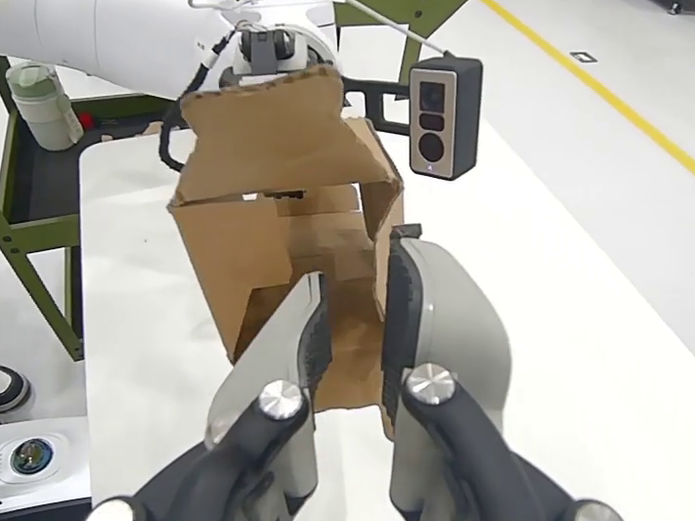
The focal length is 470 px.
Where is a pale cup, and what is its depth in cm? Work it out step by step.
Pixel: (41, 110)
Opposite edges: (21, 116), (66, 94)
Apparent span = √((66 − 21)² + (116 − 94)²) = 50 px
Actual span ≈ 8.3 cm
Distance = focal length × actual span / apparent span = 470 × 8.3 / 50 = 78.0 cm
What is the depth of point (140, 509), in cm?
6.8
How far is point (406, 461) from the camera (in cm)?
8.8
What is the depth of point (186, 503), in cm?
6.7
